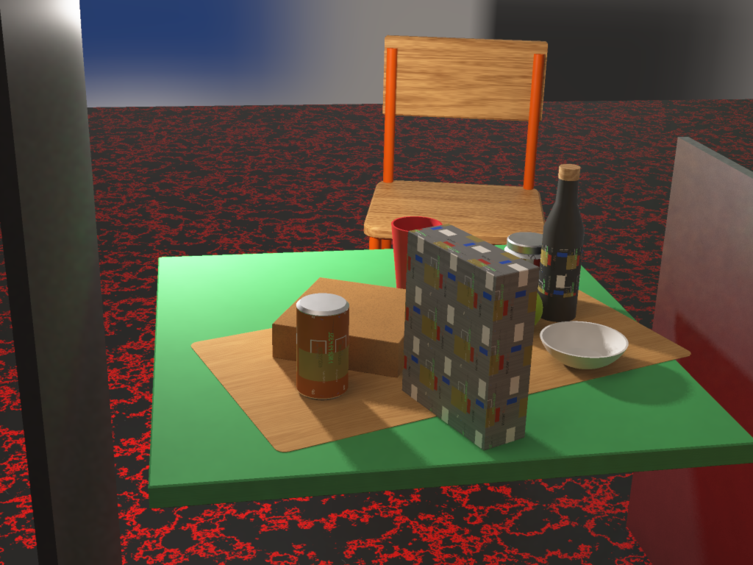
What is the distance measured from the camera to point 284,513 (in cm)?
219.9

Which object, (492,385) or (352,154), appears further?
(352,154)

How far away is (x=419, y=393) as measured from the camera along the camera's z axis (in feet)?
4.33

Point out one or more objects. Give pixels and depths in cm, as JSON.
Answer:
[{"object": "bowl", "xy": [583, 343], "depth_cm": 148.2}, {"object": "box", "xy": [469, 333], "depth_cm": 120.2}]

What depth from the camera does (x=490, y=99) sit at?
2764 mm

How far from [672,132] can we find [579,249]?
4.22 m

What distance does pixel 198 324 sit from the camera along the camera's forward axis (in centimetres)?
153.5

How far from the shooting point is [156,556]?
2.05 meters

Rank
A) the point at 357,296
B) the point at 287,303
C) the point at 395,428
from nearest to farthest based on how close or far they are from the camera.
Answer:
the point at 395,428, the point at 357,296, the point at 287,303

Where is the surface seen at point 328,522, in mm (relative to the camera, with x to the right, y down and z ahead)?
(-99, 495, 2171)

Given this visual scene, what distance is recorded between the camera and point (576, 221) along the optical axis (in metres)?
1.52

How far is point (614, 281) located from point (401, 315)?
2.17 m

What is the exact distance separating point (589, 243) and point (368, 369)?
101.44 inches

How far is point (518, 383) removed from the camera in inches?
47.76

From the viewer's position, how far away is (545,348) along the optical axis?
142.9 cm

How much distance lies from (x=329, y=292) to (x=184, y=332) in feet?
0.71

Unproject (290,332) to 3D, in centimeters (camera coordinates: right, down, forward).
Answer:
(-11.5, 6.8, 141.2)

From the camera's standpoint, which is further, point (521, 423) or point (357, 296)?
point (357, 296)
